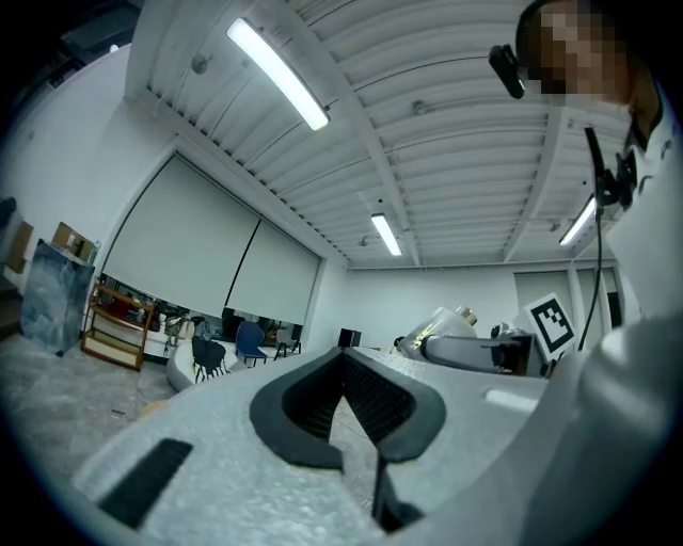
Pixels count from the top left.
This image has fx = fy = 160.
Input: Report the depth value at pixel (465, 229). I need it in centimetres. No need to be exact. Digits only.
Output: 245
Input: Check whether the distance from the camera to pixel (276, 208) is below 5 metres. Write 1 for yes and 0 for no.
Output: 1
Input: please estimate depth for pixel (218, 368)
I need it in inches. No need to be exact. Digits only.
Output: 57
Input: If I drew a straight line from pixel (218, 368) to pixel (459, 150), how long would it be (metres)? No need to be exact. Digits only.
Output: 3.76
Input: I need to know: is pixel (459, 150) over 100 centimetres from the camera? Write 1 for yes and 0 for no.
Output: 1
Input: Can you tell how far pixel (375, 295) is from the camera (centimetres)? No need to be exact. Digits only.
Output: 412
